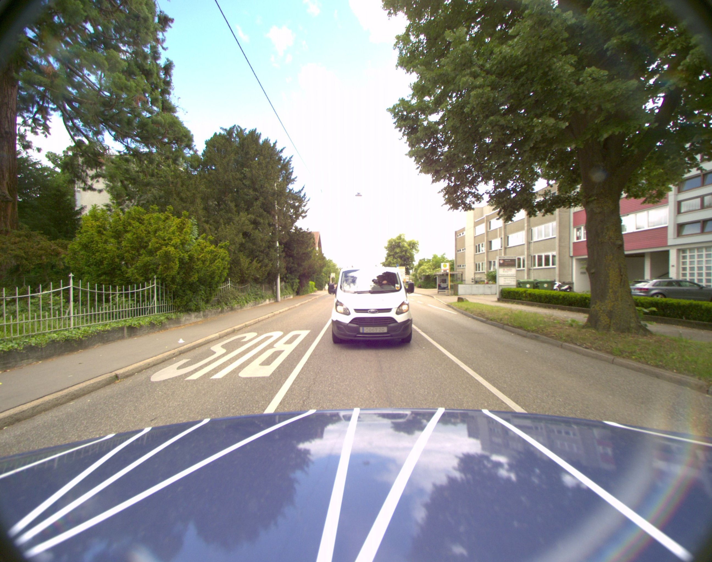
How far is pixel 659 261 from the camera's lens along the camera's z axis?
65.6 ft

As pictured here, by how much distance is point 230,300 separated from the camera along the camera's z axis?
1194 cm

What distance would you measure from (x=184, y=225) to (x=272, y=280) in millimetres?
8408

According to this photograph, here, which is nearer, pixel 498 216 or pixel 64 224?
pixel 498 216

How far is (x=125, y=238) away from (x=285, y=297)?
13.4m

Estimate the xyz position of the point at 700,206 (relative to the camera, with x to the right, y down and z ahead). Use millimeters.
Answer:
(22100, -4989, 16125)

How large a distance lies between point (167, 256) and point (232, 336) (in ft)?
10.2

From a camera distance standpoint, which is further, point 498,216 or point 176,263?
point 498,216

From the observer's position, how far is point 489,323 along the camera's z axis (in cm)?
955

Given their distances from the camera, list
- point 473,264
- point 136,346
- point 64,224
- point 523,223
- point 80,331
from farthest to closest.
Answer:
point 473,264 > point 523,223 > point 64,224 > point 136,346 > point 80,331

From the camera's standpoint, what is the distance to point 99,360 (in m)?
5.26

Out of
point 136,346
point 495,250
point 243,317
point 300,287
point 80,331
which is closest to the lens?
point 80,331

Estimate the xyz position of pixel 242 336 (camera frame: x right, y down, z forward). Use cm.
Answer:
(-387, 176, 842)

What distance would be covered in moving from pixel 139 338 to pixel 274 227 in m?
11.8

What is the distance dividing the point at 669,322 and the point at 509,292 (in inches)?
335

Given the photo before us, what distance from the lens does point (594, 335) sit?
5.97 m

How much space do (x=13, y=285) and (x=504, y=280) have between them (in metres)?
24.7

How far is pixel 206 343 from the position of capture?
22.4ft

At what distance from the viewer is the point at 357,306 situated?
5.61 metres

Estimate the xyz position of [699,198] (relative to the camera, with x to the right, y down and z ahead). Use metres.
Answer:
(22.01, -5.49, 16.08)

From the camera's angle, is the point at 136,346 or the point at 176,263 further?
the point at 176,263

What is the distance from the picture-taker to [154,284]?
7.78 meters

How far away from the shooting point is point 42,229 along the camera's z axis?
16.1 metres
